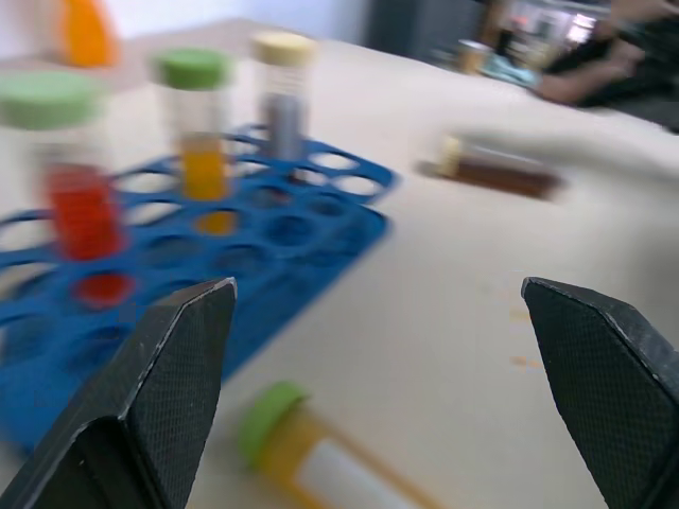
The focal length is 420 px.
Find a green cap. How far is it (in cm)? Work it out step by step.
Position in the image: (281, 397)
Edges: (241, 453), (293, 383)
Apparent span = sqrt((293 - 241)^2 + (453 - 383)^2) = 87 px
Physical span: about 3.4 cm
Distance = focal length * physical span / apparent span = 420 * 3.4 / 87 = 16.4 cm
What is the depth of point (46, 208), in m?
0.181
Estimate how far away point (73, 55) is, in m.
0.523
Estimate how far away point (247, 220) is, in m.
0.227
